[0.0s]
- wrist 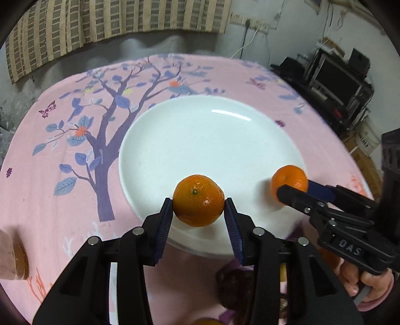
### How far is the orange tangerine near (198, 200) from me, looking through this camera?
approximately 111 millimetres

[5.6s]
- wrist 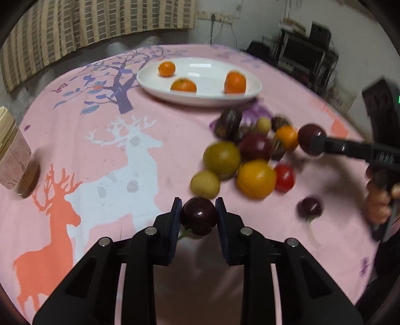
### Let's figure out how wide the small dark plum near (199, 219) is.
approximately 27 millimetres

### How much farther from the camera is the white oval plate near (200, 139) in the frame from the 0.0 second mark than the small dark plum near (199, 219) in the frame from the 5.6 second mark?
130 millimetres

